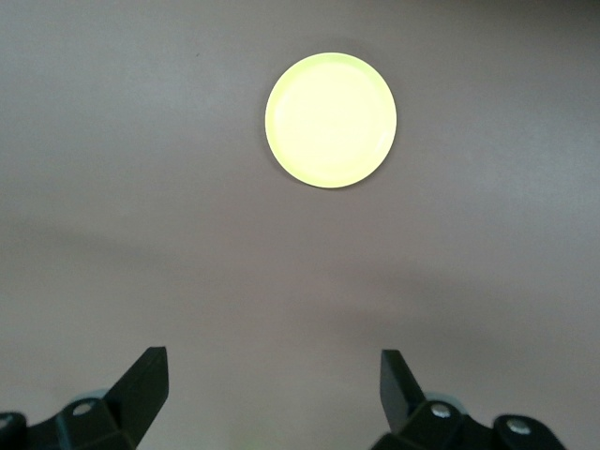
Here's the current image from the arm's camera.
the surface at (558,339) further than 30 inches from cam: no
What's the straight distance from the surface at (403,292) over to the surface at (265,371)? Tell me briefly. They're about 10.1 inches apart.
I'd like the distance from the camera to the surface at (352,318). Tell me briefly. Approximately 22.5 inches.
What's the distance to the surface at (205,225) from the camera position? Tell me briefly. Its depth is about 21.9 inches.
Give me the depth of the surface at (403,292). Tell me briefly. I'd say 22.1 inches.
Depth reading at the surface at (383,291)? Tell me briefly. That's 22.1 inches.
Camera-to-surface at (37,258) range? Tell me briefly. 22.5 inches, roughly.
